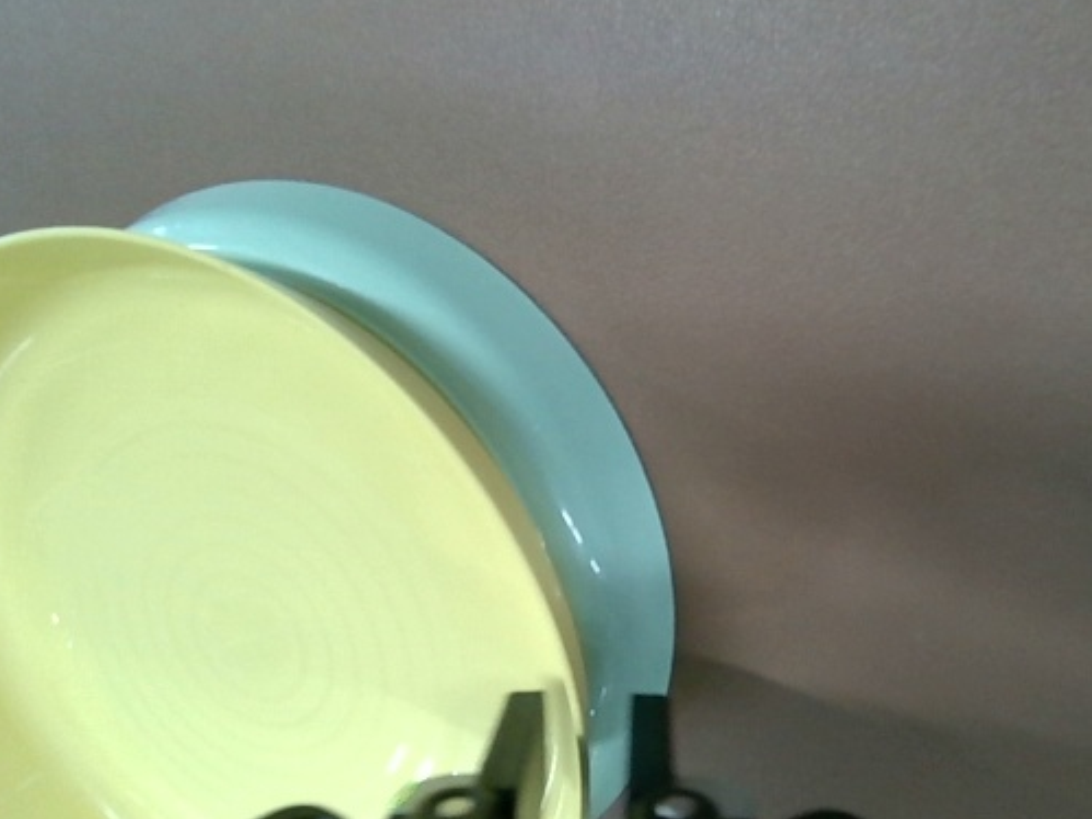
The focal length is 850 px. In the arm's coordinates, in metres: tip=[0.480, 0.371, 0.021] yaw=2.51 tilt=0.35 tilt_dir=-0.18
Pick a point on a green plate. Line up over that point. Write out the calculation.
Green plate: pixel (530, 393)
Spot straight below the gripper: (590, 749)
Error right in the picture ≈ -0.019 m
Error up in the picture ≈ 0.065 m
Picture right, in the arm's axes = (cos(yaw), sin(yaw)) = (cos(2.51), sin(2.51)) = (-0.807, 0.590)
Picture up, in the arm's axes = (-sin(yaw), cos(yaw)) = (-0.590, -0.807)
Move = error right × picture right + error up × picture up = -0.019 × (-0.807, 0.590) + 0.065 × (-0.590, -0.807) = (-0.023, -0.064) m
Goal = tip + move = (0.480, 0.371) + (-0.023, -0.064) = (0.457, 0.307) m
Length of the move = √((-0.023)² + (-0.064)²) = 0.068 m
Lined up before moving (within 0.02 m)? 0.068 ≥ 0.02, so no
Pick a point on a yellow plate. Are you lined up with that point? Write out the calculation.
Yellow plate: pixel (226, 590)
Spot straight below the gripper: (590, 749)
Error right in the picture ≈ -0.091 m
Error up in the picture ≈ 0.019 m
Picture right, in the arm's axes = (cos(yaw), sin(yaw)) = (cos(2.51), sin(2.51)) = (-0.807, 0.590)
Picture up, in the arm's axes = (-sin(yaw), cos(yaw)) = (-0.590, -0.807)
Move = error right × picture right + error up × picture up = -0.091 × (-0.807, 0.590) + 0.019 × (-0.590, -0.807) = (0.062, -0.069) m
Goal = tip + move = (0.480, 0.371) + (0.062, -0.069) = (0.542, 0.302) m
Length of the move = √(0.062² + (-0.069)²) = 0.093 m
Lined up (within 0.02 m)? 0.093 ≥ 0.02, so no
